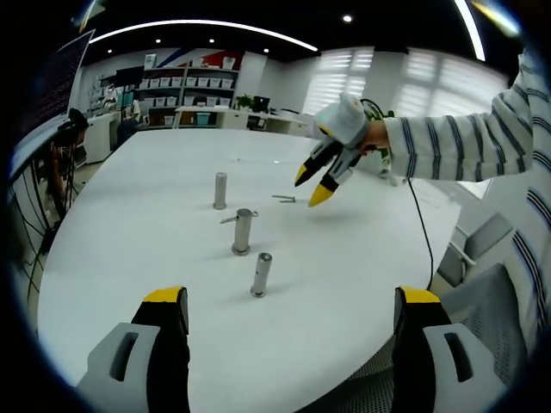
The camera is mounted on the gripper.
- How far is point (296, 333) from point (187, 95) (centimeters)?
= 541.2
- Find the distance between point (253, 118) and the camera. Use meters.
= 3.684
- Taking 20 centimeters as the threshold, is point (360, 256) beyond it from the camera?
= yep
